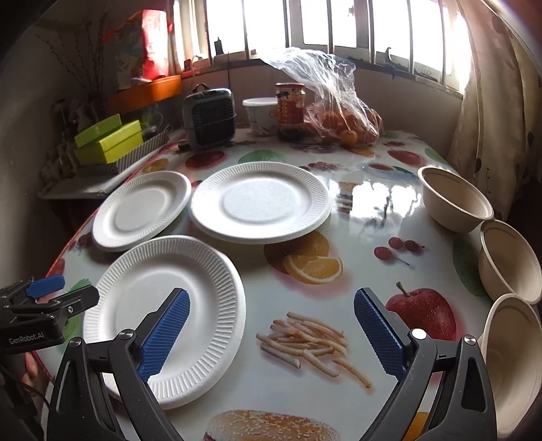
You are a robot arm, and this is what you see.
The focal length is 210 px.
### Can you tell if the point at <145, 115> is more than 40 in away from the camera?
no

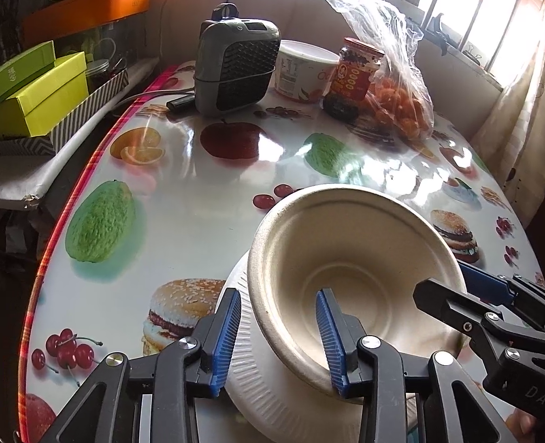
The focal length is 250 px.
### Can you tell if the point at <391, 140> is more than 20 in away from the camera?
no

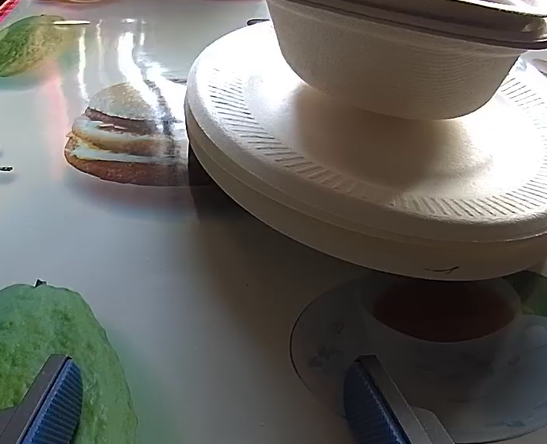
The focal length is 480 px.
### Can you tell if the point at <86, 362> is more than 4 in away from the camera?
yes

